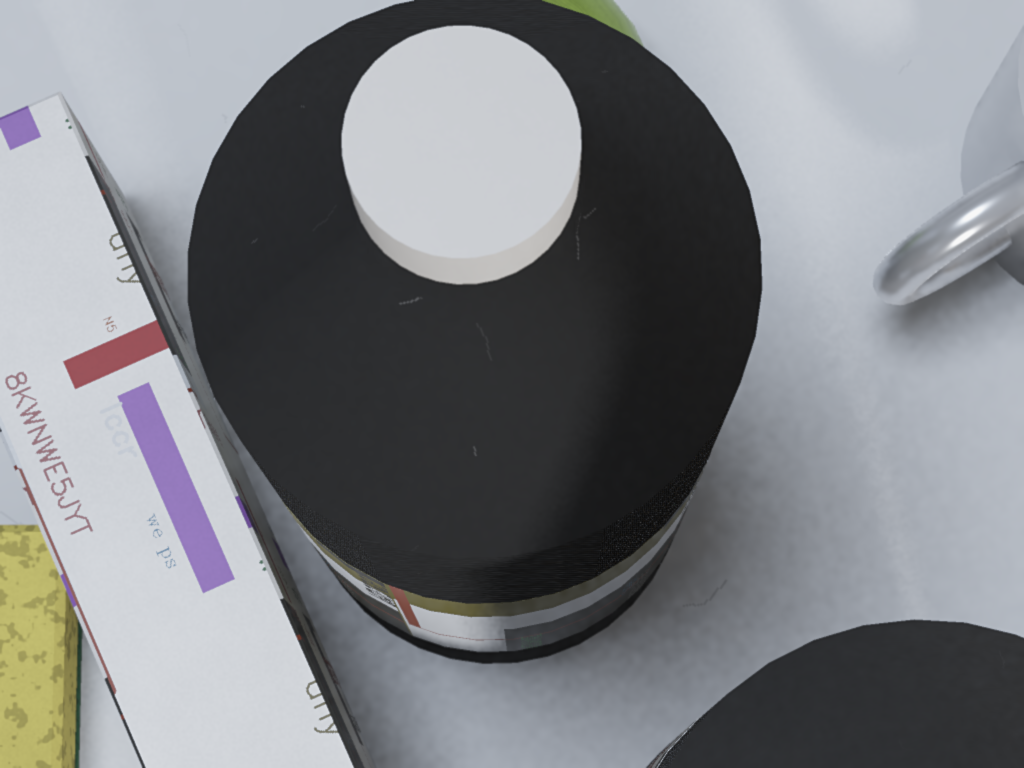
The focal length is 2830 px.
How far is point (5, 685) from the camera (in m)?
0.626
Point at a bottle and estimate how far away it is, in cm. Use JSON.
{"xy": [478, 313], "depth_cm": 37.8}
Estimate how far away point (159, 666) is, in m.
0.561
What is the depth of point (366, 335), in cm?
38.9
